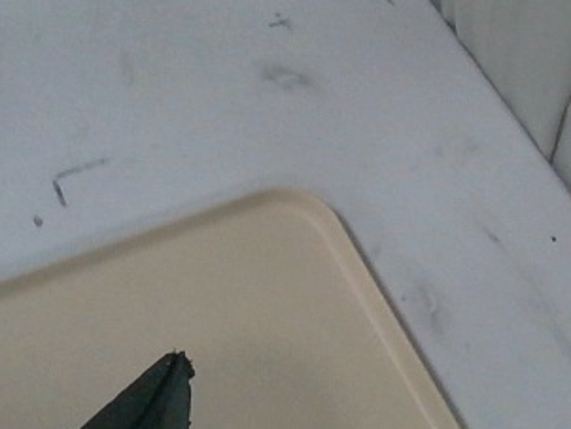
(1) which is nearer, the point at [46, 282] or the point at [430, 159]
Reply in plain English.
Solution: That's the point at [46, 282].
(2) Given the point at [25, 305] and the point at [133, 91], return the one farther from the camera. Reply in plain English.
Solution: That would be the point at [133, 91].
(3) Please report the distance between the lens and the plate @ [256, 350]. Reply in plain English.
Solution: 0.390m from the camera.
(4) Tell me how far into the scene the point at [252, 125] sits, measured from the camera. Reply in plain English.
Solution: 0.467m, roughly.
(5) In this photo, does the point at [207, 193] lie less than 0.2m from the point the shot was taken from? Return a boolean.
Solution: False
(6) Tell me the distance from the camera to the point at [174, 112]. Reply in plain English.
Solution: Around 0.463m.
